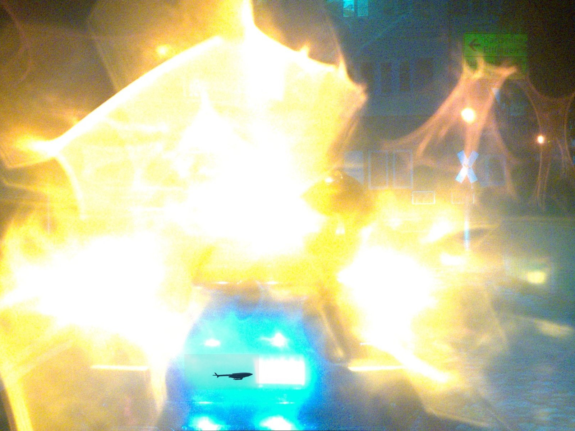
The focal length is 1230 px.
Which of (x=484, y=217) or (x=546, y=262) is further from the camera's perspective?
(x=484, y=217)

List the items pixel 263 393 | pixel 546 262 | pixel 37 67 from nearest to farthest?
pixel 263 393
pixel 546 262
pixel 37 67

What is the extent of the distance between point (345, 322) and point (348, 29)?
148ft

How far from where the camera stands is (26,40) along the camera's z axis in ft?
242

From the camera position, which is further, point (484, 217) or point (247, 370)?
point (484, 217)

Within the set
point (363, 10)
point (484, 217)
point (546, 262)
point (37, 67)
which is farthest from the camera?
point (37, 67)

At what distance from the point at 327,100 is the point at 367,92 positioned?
1627mm

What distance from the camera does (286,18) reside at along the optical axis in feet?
165

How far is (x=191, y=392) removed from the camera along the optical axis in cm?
567

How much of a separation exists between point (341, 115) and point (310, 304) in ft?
147

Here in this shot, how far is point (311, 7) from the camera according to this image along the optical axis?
50.4 meters

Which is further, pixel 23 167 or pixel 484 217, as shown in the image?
pixel 23 167

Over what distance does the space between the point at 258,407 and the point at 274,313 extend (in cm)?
44

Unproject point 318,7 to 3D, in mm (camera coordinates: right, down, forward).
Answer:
(1270, -8452, 50332)

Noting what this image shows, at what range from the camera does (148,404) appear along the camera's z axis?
5.69 metres

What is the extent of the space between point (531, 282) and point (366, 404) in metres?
11.5

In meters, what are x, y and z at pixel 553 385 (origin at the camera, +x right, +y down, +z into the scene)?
(1.86, 1.18, 8.65)

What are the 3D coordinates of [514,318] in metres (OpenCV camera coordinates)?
(2.34, 1.05, 12.78)

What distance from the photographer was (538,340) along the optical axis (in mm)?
11035

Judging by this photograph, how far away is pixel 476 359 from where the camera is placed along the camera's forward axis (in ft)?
32.2

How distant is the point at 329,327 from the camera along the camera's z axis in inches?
225

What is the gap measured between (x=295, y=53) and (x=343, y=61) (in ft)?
6.78

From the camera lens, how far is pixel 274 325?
5.72 metres
